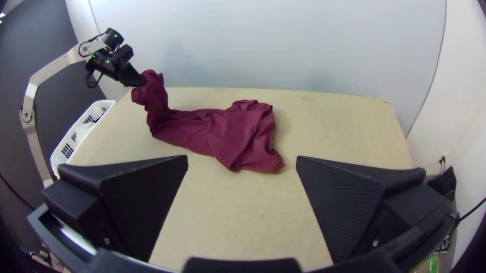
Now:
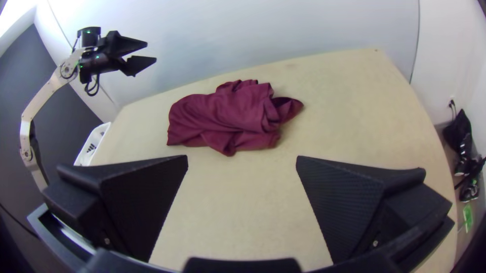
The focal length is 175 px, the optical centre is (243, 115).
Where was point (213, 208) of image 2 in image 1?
[211, 216]
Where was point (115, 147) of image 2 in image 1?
[116, 129]
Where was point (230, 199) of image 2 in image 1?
[228, 212]
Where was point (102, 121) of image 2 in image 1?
[105, 97]
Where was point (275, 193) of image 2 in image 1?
[269, 215]
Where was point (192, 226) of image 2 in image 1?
[187, 228]
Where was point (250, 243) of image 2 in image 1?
[239, 253]
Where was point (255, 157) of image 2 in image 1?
[258, 179]
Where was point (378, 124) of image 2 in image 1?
hidden
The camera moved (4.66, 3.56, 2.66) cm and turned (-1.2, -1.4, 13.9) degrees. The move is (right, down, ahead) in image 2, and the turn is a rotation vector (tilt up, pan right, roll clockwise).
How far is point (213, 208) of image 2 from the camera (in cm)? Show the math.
Match in image 1: (211, 216)
Lens distortion: too large to triangulate
Depth by eye ≈ 28.0 cm
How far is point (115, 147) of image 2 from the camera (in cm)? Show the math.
Match in image 1: (116, 129)
Lens distortion: too large to triangulate
Depth by eye ≈ 56.5 cm
